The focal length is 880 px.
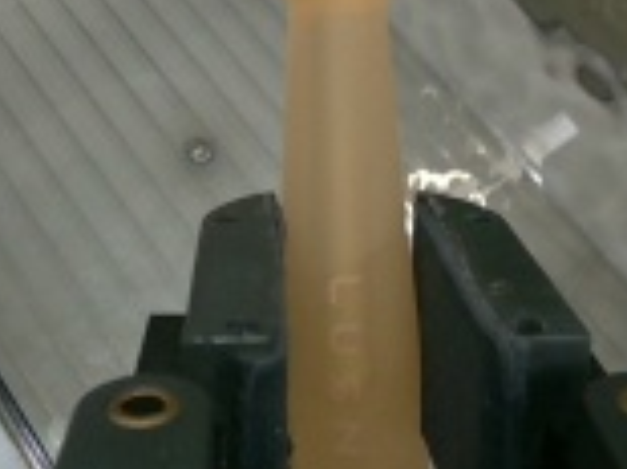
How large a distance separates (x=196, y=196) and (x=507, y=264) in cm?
14.8

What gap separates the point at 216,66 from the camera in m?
0.244

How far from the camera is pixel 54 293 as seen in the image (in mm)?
207

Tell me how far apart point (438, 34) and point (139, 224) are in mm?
99

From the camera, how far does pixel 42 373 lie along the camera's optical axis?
19.9cm

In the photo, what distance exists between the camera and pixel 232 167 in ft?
0.756

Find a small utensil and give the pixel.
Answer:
(333, 42)

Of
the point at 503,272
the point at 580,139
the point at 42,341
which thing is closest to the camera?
the point at 503,272

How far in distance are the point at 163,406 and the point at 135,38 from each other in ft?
0.620

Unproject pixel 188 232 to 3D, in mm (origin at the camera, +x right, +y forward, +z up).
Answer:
(-32, 220, 1)

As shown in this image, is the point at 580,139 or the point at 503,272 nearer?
the point at 503,272

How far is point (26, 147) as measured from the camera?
0.222 meters

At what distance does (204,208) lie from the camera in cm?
22.4

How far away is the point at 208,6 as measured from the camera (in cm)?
25.3

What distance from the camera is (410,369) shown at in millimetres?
91

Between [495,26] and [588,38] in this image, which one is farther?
[495,26]

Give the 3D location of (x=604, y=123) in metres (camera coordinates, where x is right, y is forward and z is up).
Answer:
(0.070, 0.213, 0.027)
